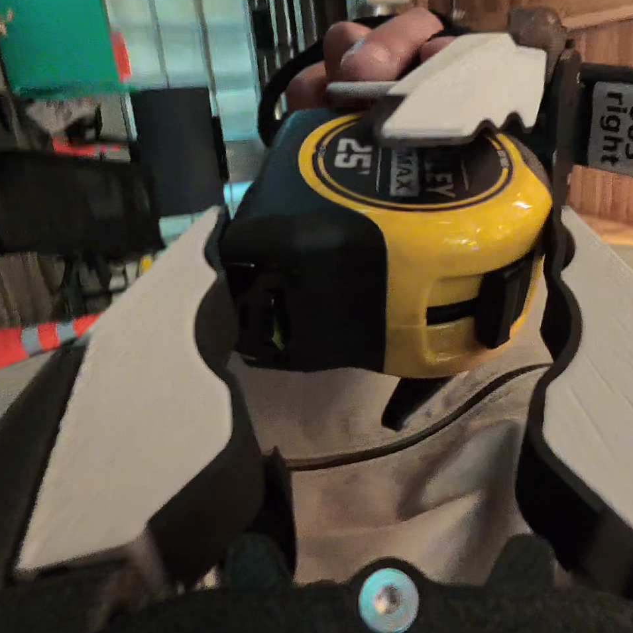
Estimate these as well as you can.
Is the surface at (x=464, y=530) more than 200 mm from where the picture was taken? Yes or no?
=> yes
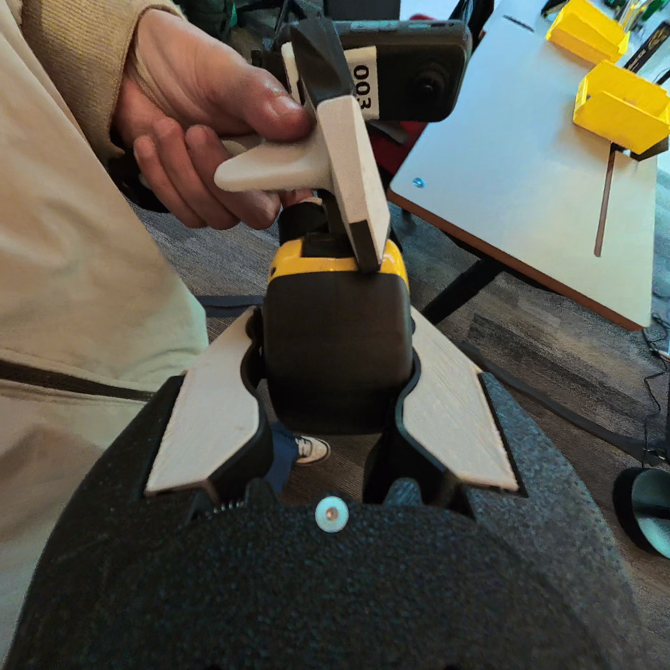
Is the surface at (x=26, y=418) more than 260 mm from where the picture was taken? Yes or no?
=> no
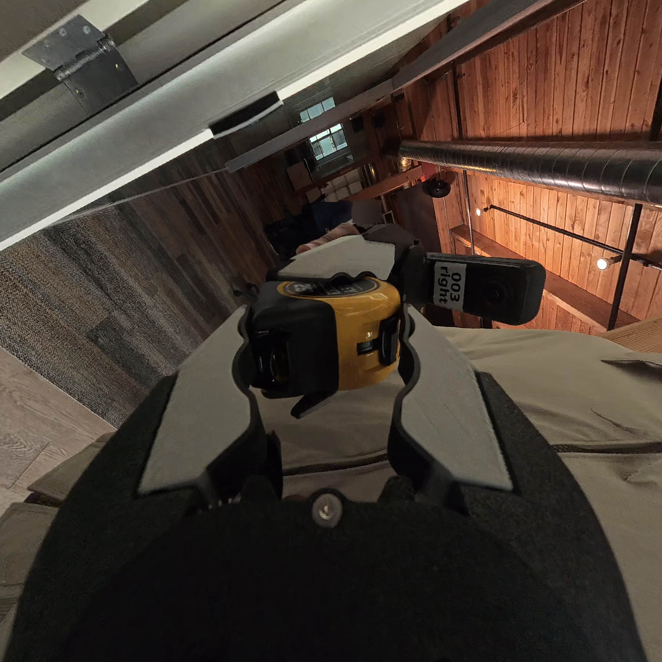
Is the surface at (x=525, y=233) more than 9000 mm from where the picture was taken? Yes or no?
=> no
